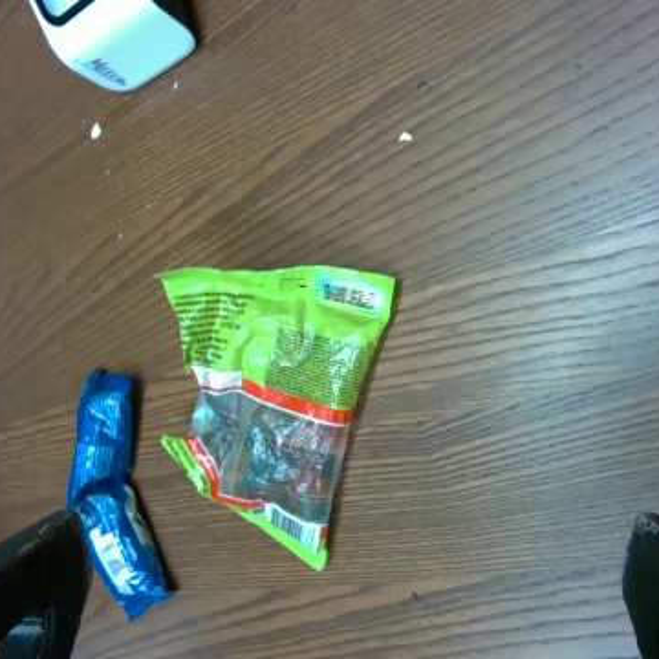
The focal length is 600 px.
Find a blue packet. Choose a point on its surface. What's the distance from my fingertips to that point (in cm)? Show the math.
Where the fingertips would meet: at (351, 544), depth ~ 9.5 cm
Blue packet: at (99, 495), depth ~ 44.5 cm
Forward = object depth - fingertip depth = 44.5 - 9.5 = 35.0 cm
Right of the fingertips ~ -19.1 cm
Down from the fingertips ~ 9.2 cm
Total distance = sqrt(forward**2 + right**2 + down**2) = sqrt(35.0**2 + (-19.1)**2 + 9.2**2) = 40.9 cm
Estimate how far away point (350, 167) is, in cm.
36.4
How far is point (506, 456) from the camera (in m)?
0.321
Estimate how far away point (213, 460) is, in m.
0.385
